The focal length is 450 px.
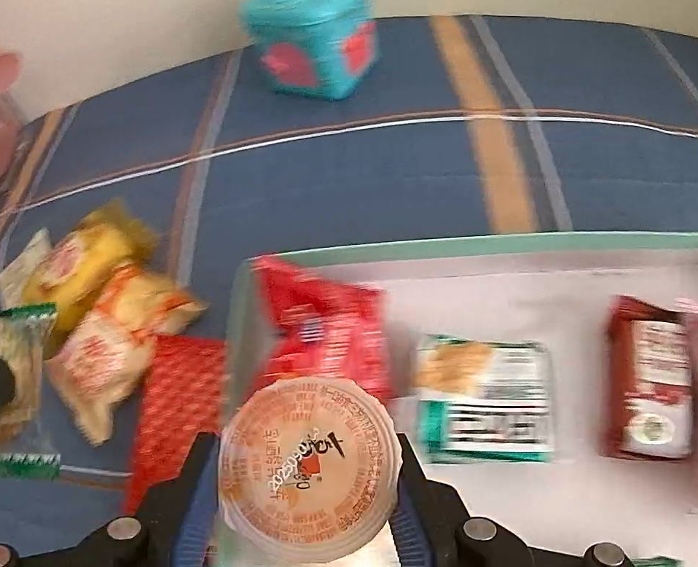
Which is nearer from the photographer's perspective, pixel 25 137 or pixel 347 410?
pixel 347 410

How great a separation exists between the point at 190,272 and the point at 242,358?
0.085 metres

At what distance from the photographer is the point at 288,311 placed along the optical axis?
0.195m

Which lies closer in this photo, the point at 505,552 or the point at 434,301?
the point at 505,552

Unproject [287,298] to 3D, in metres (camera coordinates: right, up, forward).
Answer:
(-0.027, -0.007, 0.198)

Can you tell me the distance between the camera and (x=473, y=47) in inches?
13.40

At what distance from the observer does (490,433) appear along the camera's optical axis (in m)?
0.171

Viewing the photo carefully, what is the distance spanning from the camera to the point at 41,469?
0.372 ft

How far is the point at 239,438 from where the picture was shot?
10.9cm

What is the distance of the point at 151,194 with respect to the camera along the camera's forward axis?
302mm

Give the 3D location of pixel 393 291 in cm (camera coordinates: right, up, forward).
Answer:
(2.3, -0.4, 23.8)

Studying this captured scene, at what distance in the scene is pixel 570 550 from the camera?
0.162 m

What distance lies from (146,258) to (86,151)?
7.47 inches

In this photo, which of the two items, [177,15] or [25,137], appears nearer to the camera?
[177,15]

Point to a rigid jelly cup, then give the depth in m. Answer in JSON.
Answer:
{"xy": [307, 472], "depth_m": 0.104}

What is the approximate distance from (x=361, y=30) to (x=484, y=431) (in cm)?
28.3

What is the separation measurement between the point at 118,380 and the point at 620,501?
10.42 inches

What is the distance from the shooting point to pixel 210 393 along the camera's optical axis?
0.213 meters
